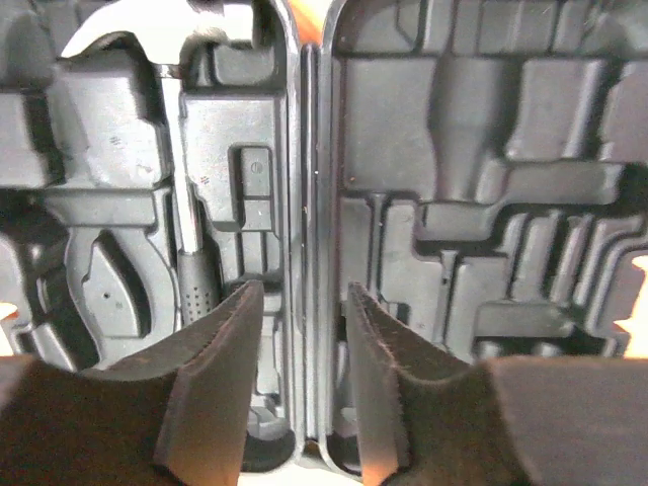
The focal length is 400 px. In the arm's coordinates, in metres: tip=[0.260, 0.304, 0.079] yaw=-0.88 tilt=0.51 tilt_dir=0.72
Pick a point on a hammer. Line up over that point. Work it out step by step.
Hammer: pixel (167, 27)
Going straight down, the gripper lands at: (307, 259)
Error right in the image ≈ -0.051 m
Error up in the image ≈ 0.092 m
Image right, in the arm's axes = (cos(yaw), sin(yaw)) = (cos(-0.88), sin(-0.88)) = (0.637, -0.771)
Image up, in the arm's axes = (-sin(yaw), cos(yaw)) = (0.771, 0.637)
Move = error right × image right + error up × image up = -0.051 × (0.637, -0.771) + 0.092 × (0.771, 0.637) = (0.038, 0.098) m
New position = tip + move = (0.260, 0.304) + (0.038, 0.098) = (0.298, 0.402) m
Distance to move = √(0.038² + 0.098²) = 0.105 m
Lined up to begin with (within 0.02 m)? 0.105 ≥ 0.02, so no
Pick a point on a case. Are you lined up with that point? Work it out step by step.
Case: pixel (447, 157)
Going straight down, the gripper lands at: (307, 259)
Error right in the image ≈ 0.060 m
Error up in the image ≈ 0.045 m
Image right, in the arm's axes = (cos(yaw), sin(yaw)) = (cos(-0.88), sin(-0.88)) = (0.637, -0.771)
Image up, in the arm's axes = (-sin(yaw), cos(yaw)) = (0.771, 0.637)
Move = error right × image right + error up × image up = 0.060 × (0.637, -0.771) + 0.045 × (0.771, 0.637) = (0.073, -0.018) m
New position = tip + move = (0.260, 0.304) + (0.073, -0.018) = (0.333, 0.286) m
Distance to move = √(0.073² + (-0.018)²) = 0.075 m
Lined up (within 0.02 m)? 0.075 ≥ 0.02, so no
